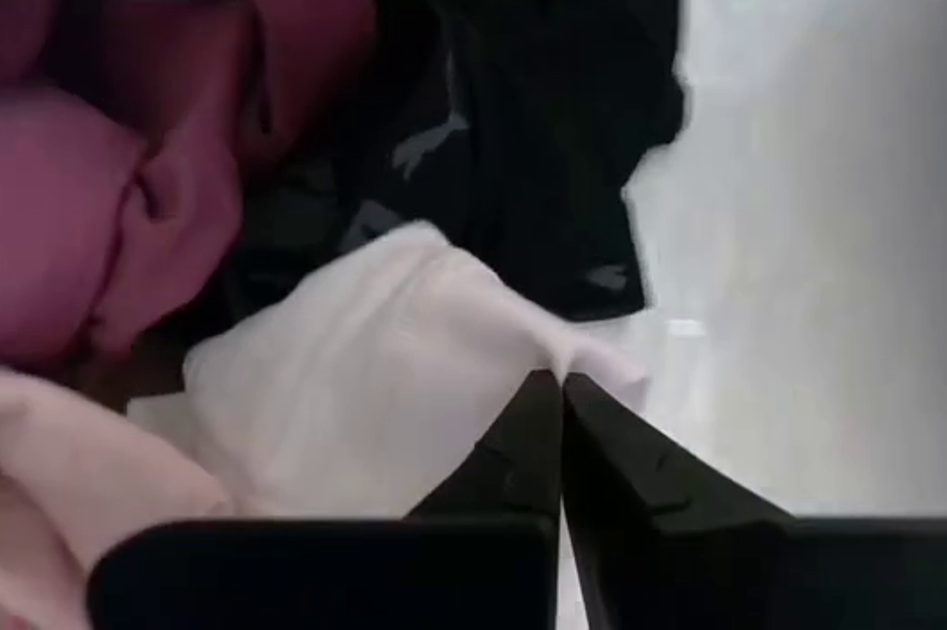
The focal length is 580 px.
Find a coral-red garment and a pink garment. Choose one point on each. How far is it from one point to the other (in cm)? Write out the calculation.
Coral-red garment: pixel (83, 237), depth ≈ 11.0 cm
Pink garment: pixel (83, 480), depth ≈ 11.2 cm
Gap in the image plane ≈ 4.7 cm
Depth gap = 11.2 - 11.0 = 0.2 cm
Total distance = sqrt(gap in the image plane^2 + depth gap^2) = sqrt(4.7^2 + 0.2^2) = 4.7 cm
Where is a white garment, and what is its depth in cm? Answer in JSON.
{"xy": [349, 391], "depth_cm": 12.8}
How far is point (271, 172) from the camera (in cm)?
14.5
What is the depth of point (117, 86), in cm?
13.0
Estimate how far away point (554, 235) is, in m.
0.184
